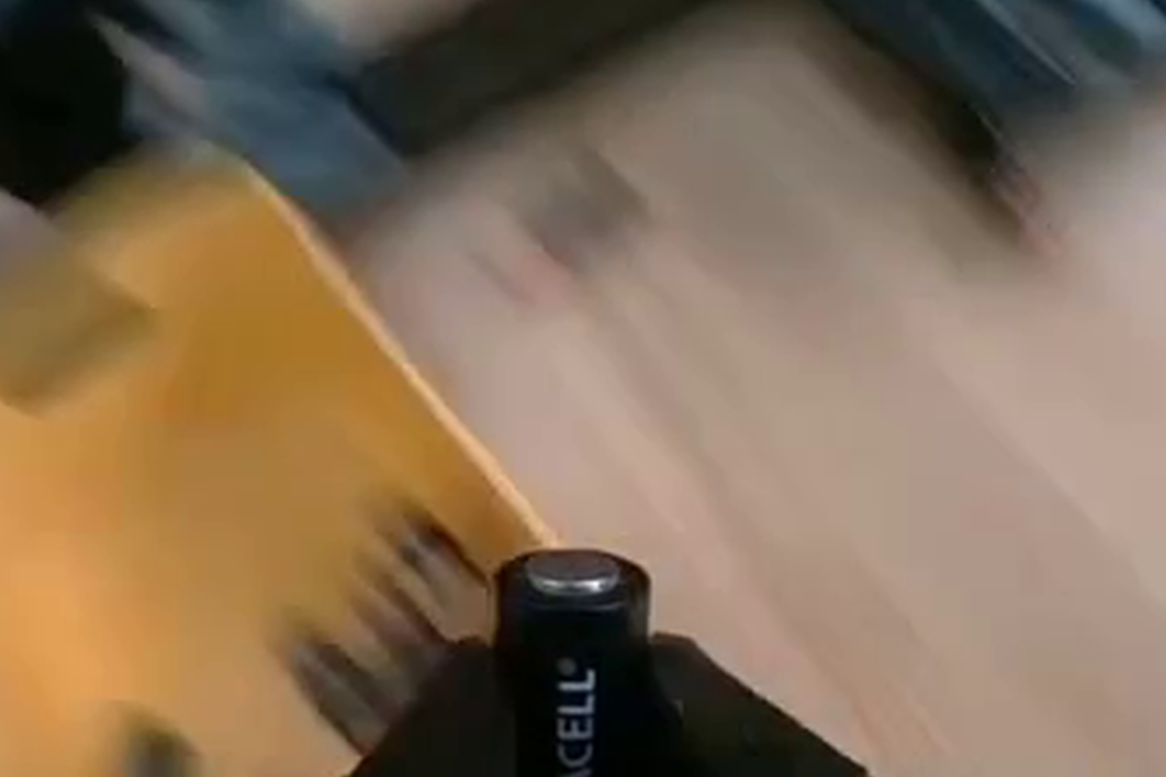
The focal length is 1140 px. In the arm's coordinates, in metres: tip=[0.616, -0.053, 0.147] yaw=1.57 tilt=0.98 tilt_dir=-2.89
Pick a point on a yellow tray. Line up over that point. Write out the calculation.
Yellow tray: pixel (166, 495)
Where the gripper would land: (592, 684)
Offset right in the image ≈ -0.150 m
Offset up in the image ≈ 0.127 m
Image right, in the arm's axes = (cos(yaw), sin(yaw)) = (cos(1.57), sin(1.57)) = (0.001, 1.000)
Image up, in the arm's axes = (-sin(yaw), cos(yaw)) = (-1.000, 0.001)
Move = offset right · image right + offset up · image up = -0.150 · (0.001, 1.000) + 0.127 · (-1.000, 0.001) = (-0.127, -0.150) m
New position = tip + move = (0.616, -0.053) + (-0.127, -0.150) = (0.489, -0.203) m
Distance to move = √((-0.127)² + (-0.150)²) = 0.197 m
Lined up before moving (within 0.02 m)? 0.197 ≥ 0.02, so no
